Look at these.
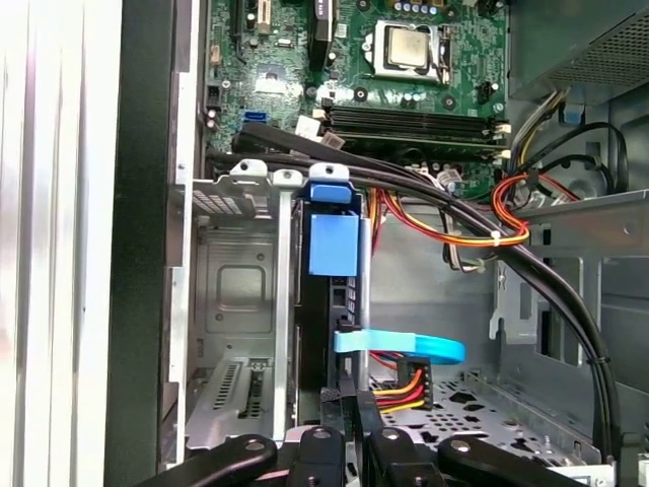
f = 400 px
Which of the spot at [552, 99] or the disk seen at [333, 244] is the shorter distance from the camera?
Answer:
disk seen at [333, 244]
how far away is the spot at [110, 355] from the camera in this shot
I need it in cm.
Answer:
14.4
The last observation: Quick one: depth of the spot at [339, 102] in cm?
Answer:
31.8
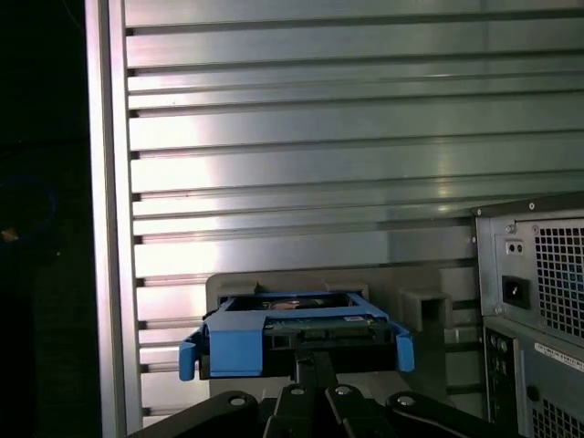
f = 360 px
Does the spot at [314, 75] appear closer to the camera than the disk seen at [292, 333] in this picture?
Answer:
no
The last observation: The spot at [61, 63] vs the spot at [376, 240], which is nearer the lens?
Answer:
spot at [376, 240]
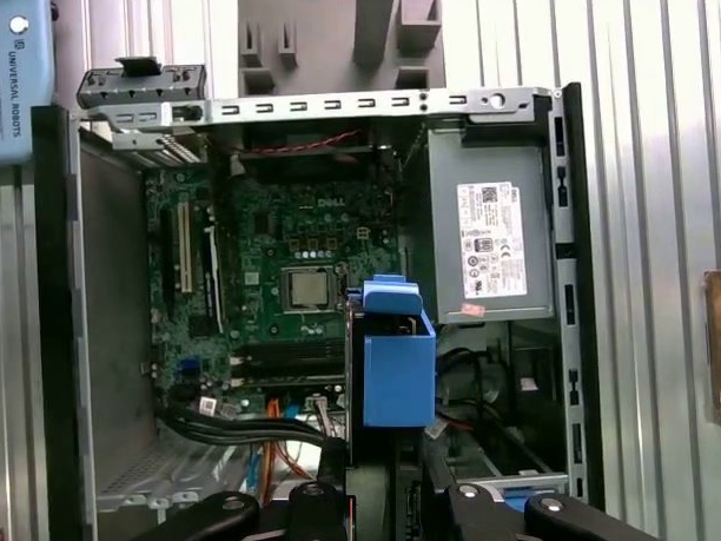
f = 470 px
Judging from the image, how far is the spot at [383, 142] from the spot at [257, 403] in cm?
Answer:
26.4
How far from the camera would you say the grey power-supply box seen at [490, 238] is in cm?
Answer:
31.7
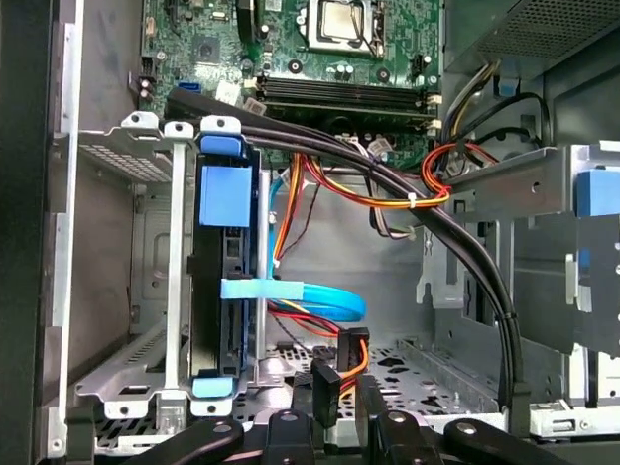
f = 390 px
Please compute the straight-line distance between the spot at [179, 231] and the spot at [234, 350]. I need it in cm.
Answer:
5.8
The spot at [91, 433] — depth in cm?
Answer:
15.1
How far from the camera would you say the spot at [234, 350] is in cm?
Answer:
17.5
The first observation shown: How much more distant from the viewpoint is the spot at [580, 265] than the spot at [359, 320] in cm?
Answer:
6.5
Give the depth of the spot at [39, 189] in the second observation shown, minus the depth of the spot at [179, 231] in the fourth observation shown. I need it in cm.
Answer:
95.2
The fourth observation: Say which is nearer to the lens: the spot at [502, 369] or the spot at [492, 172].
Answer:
spot at [502, 369]
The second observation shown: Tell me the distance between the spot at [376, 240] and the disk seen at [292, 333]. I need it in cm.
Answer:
18.0
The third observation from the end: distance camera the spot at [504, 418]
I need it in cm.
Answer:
30.3
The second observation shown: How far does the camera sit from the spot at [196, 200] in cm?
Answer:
33.7
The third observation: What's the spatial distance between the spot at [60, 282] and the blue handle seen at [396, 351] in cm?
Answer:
26.0
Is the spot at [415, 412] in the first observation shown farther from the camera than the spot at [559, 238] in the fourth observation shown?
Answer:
yes
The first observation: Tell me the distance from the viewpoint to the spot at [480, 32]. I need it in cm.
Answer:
33.5
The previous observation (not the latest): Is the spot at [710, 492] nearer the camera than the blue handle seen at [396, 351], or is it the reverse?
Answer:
blue handle seen at [396, 351]
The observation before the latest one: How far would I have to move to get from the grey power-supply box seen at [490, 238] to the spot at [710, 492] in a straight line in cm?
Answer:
40.1
